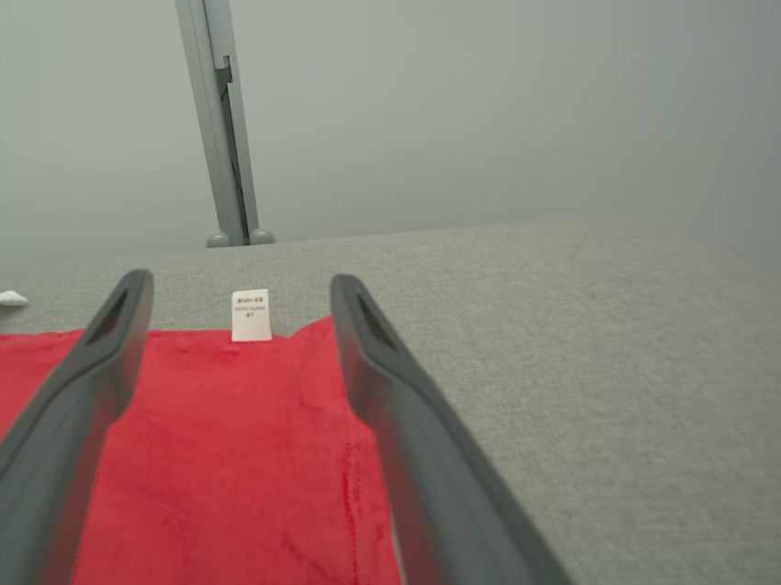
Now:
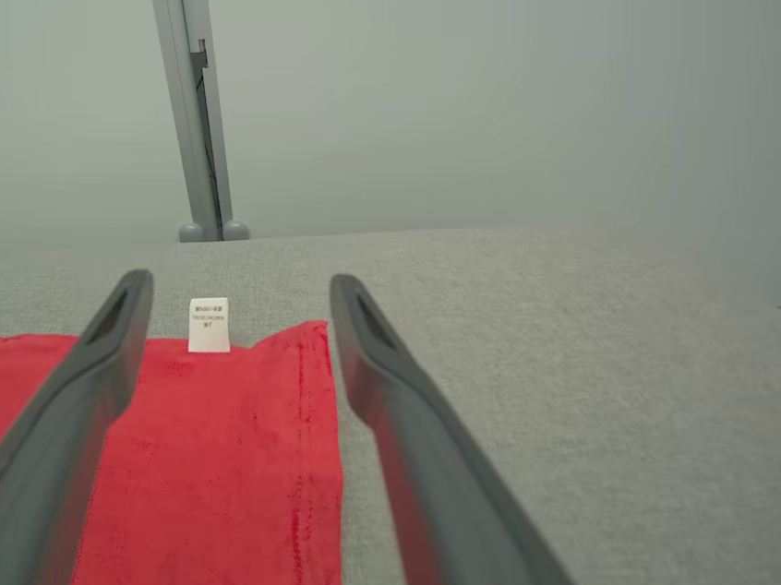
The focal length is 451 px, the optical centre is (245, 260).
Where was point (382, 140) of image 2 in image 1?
[403, 146]
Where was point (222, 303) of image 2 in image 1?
[263, 294]
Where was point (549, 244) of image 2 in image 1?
[574, 236]
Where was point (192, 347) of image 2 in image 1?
[235, 337]
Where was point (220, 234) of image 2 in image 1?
[246, 241]
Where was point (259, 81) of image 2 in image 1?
[282, 93]
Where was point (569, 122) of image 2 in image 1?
[589, 121]
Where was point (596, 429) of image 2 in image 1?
[628, 401]
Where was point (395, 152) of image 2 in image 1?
[417, 157]
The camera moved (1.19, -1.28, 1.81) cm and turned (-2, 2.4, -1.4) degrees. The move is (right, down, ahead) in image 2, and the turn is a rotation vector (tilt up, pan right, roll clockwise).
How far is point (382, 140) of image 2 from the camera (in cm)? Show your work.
Match in image 1: (403, 146)
Lens distortion: small
With the camera's turn undone = (403, 146) rotated by (2, -2.4, 1.4) degrees = (386, 134)
Parallax in y = 134 - 140 = -6 px, too small to triangulate
Depth by eye: about 60.6 cm
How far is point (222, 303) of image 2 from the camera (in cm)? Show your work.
Match in image 1: (263, 294)
Lens distortion: small
With the camera's turn undone = (263, 294) rotated by (2, -2.4, 1.4) degrees = (243, 278)
Parallax in y = 278 - 303 = -25 px
Pixels from centre = 278 - 260 = 18 px
Depth = (focal length * move down - pixels from centre * move ahead) / parallax = (451 * (-1.28) - 18 * 1.81) / (-25) = (-577.28 - 32.58) / (-25) = -609.86 / (-25) = 24.4 cm
